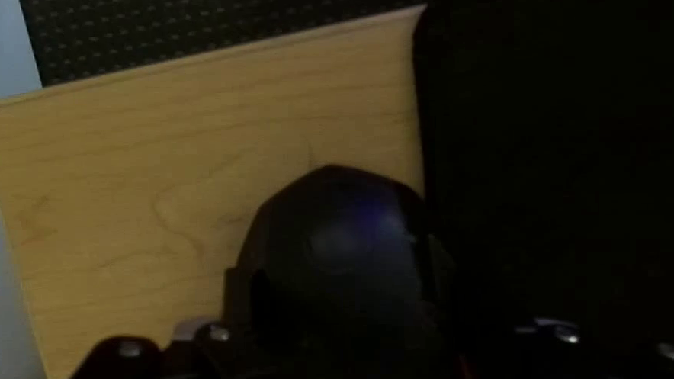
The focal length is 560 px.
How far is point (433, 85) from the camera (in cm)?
15.7
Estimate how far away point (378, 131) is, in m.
0.163
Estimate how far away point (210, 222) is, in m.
0.178
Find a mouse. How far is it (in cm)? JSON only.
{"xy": [341, 256], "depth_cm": 14.5}
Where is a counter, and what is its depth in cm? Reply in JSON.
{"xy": [113, 180], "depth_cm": 17.8}
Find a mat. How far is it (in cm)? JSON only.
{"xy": [571, 150], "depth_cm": 15.7}
